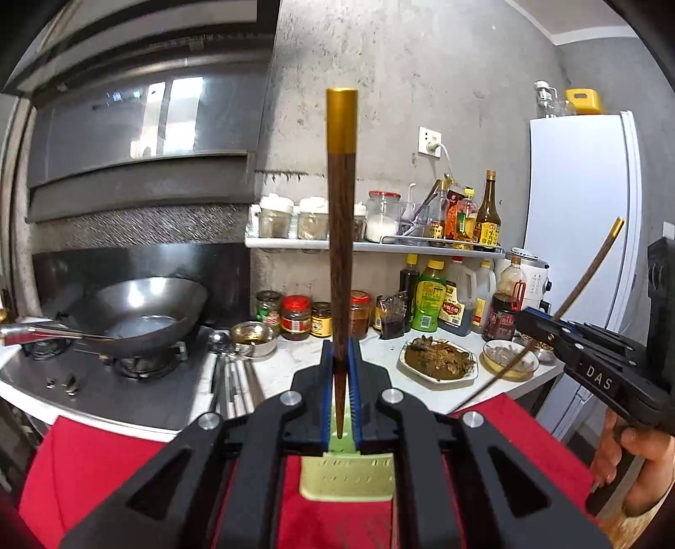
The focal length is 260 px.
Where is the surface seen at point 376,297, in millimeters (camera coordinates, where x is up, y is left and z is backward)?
(-41, -126, -829)

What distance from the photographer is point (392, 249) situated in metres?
0.647

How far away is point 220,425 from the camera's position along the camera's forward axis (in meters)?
0.063

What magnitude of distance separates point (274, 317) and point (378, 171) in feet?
1.686

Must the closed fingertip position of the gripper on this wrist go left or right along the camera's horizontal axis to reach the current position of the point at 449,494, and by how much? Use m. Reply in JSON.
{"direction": "right", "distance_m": 0.026}

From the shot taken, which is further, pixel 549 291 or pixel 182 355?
pixel 549 291

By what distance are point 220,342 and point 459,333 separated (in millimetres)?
747

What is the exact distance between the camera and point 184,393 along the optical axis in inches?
16.87

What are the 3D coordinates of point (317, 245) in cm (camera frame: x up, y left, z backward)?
(9.1, 4.5, -59.7)

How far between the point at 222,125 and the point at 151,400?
2.130 feet

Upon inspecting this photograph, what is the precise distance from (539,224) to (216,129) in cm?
120.5

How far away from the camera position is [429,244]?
70.4cm

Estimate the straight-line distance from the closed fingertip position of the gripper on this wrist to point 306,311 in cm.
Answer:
59.4

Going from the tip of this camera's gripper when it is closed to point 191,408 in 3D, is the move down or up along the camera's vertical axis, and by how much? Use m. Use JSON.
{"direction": "down", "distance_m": 0.205}

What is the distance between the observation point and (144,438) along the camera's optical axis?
0.967ft

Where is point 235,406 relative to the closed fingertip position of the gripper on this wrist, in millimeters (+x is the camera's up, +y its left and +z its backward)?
(-203, 197, -309)

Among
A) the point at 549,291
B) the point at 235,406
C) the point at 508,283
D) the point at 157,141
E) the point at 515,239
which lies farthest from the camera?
the point at 515,239

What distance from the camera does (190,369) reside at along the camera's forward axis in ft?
1.659

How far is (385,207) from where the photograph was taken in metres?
0.646

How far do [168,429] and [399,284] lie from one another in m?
0.752

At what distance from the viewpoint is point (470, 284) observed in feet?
2.602

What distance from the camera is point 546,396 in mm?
699

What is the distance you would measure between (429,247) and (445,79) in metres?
0.645

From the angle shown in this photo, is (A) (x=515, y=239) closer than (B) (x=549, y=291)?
No

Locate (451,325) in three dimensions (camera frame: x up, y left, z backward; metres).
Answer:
(-0.142, -0.392, -0.825)

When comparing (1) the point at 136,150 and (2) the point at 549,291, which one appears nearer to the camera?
(1) the point at 136,150

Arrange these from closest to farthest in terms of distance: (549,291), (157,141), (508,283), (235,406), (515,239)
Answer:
(235,406) < (157,141) < (508,283) < (549,291) < (515,239)
